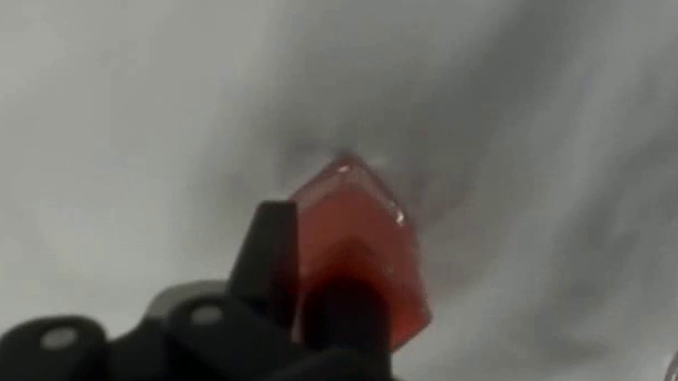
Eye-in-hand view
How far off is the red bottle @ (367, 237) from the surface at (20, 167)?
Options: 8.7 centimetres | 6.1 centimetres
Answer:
8.7 centimetres
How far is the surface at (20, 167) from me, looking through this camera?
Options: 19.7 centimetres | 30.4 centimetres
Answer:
19.7 centimetres
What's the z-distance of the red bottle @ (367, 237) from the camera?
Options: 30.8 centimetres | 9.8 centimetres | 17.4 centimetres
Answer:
17.4 centimetres
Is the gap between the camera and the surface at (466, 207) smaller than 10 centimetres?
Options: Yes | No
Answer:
No
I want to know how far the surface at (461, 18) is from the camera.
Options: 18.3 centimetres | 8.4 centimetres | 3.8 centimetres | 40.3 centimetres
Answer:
18.3 centimetres
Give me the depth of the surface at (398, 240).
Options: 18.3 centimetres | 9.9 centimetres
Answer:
18.3 centimetres
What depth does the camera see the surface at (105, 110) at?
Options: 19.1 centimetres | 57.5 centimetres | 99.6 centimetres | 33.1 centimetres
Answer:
19.1 centimetres
